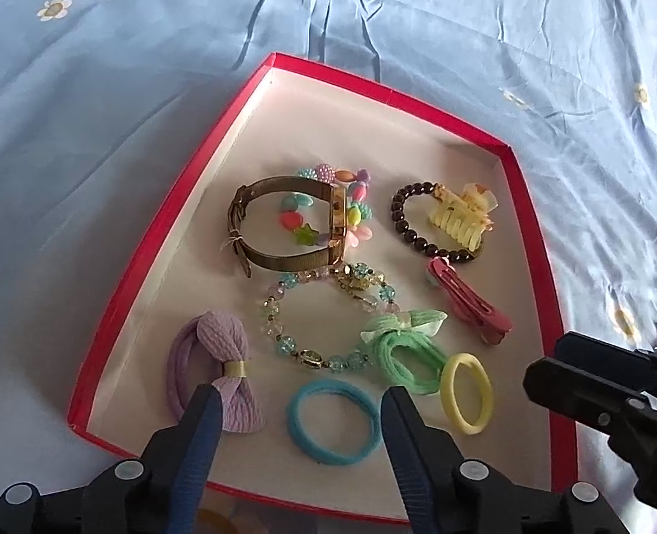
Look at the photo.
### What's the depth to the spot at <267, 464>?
Close to 13.1 centimeters.

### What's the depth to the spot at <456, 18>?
Close to 43.5 centimeters.

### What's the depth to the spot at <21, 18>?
Close to 29.3 centimeters.

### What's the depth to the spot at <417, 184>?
Close to 25.1 centimeters.

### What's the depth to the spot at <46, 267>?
Close to 13.8 centimeters.

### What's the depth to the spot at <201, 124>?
Close to 22.1 centimeters.

